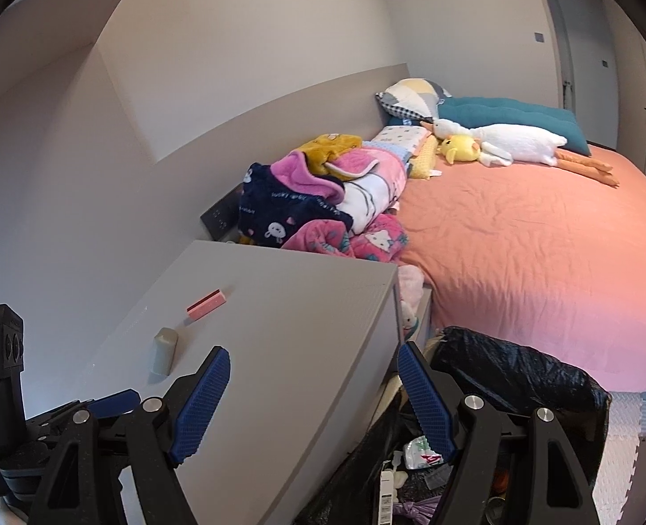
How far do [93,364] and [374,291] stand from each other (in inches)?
22.02

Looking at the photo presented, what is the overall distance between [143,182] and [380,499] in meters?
0.76

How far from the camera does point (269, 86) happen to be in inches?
29.17

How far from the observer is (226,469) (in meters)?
0.21

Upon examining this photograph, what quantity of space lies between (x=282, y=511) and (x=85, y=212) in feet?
1.93

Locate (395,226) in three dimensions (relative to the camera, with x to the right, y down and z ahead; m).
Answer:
(0.205, -0.102, 0.752)

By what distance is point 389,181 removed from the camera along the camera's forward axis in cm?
84.8

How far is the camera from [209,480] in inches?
7.86

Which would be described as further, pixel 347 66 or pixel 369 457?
pixel 347 66

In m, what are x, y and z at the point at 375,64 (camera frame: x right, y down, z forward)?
(0.349, -1.300, 1.414)

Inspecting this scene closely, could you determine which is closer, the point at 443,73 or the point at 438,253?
the point at 438,253

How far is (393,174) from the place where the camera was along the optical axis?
2.882 ft

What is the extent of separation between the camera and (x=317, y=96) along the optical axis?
0.96 metres

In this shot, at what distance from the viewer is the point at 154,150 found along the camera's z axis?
0.49m

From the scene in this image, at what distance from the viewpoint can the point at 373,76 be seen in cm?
139.9

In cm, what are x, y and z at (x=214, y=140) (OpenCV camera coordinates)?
(-27.8, -32.1, 62.0)

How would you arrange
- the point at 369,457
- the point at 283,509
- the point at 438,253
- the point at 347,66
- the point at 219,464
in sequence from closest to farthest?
1. the point at 283,509
2. the point at 219,464
3. the point at 369,457
4. the point at 438,253
5. the point at 347,66

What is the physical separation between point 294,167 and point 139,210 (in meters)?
0.36

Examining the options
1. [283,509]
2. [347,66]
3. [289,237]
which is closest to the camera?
[283,509]

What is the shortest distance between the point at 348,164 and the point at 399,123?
42.76 inches

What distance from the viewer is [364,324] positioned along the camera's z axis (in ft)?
1.02

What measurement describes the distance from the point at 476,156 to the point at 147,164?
1319 mm

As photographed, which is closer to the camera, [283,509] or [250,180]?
[283,509]
